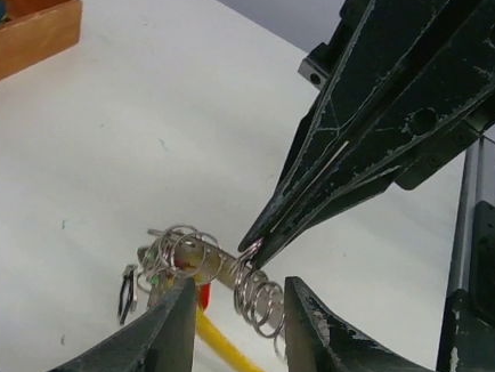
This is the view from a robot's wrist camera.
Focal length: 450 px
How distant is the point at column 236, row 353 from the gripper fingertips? 11.6 centimetres.
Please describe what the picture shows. Black mechanical jaws reach over a pale surface towards silvery coils and a yellow item, with part of an orange-brown container in the top left corner.
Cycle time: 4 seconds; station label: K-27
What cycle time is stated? 4 seconds
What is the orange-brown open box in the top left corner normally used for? Holding or storing items
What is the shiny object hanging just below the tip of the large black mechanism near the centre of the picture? It is a coiled piece of silvery metal wire.
